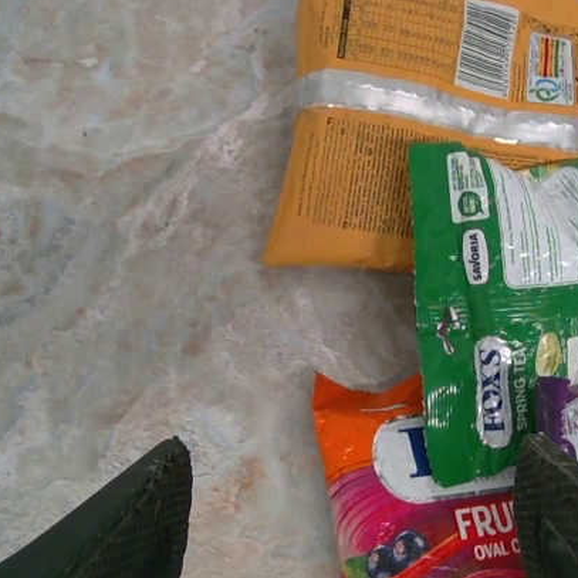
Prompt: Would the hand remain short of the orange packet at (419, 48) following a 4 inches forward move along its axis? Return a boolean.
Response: true

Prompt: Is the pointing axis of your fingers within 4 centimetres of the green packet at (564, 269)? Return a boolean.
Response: false

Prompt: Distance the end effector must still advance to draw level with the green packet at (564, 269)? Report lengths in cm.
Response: About 13.0 centimetres, forward only.

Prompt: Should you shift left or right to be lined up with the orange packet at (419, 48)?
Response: right

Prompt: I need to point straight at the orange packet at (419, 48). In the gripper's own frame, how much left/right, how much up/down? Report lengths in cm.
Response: Move the gripper 3.1 centimetres right and 4.9 centimetres up.

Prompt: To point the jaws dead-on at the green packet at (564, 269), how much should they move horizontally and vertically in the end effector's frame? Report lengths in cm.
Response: The in-plane displacement from the gripper axis to the green packet at (564, 269) amounts to 8.6 centimetres right and 2.7 centimetres down.

